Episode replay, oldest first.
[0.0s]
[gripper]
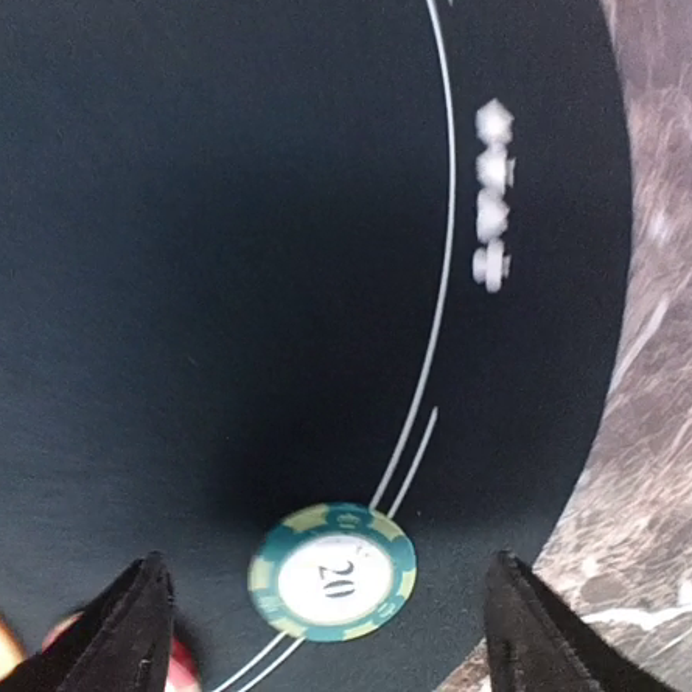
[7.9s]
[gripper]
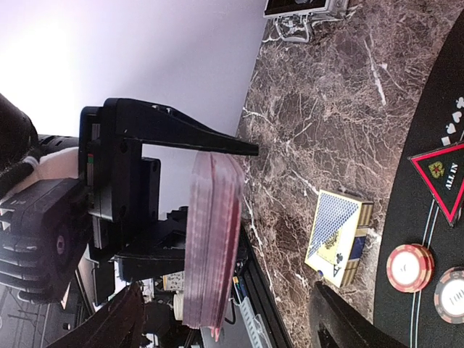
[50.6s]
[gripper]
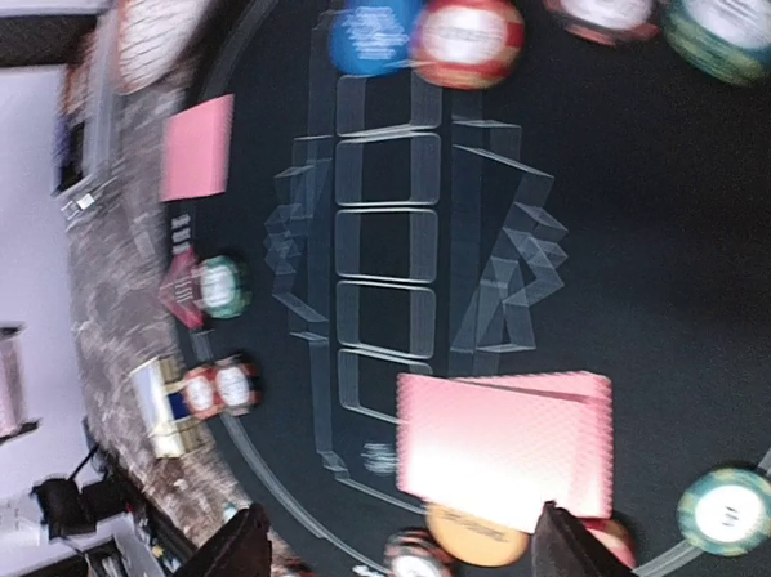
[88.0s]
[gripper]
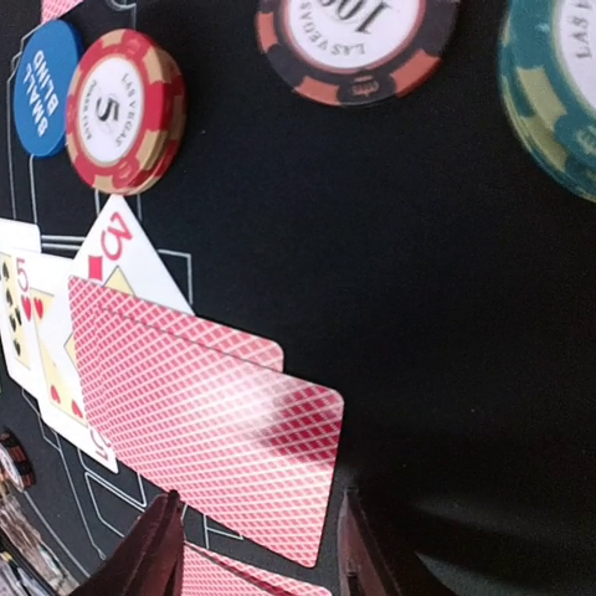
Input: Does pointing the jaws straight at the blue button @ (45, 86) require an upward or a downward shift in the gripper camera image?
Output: Up, in its own frame.
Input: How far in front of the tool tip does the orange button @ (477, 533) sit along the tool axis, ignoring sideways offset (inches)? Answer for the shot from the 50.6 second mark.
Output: That'd be 2.7 in.
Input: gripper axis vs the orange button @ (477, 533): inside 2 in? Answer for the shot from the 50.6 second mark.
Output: No.
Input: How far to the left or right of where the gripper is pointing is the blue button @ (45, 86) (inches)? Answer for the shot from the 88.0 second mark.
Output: Roughly 2.9 in to the left.
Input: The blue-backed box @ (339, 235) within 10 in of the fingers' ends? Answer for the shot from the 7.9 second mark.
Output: Yes.
